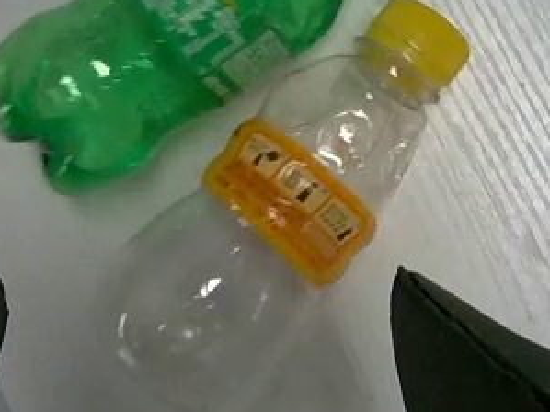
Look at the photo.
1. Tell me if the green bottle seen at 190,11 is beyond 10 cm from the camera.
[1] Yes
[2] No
[1]
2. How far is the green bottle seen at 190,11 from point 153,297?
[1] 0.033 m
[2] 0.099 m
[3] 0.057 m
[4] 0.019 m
[2]
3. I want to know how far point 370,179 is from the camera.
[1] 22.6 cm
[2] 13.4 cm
[1]
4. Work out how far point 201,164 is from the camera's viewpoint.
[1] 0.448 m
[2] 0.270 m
[2]
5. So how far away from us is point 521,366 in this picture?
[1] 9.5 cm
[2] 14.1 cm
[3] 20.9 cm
[1]
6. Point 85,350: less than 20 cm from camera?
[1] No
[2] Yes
[1]
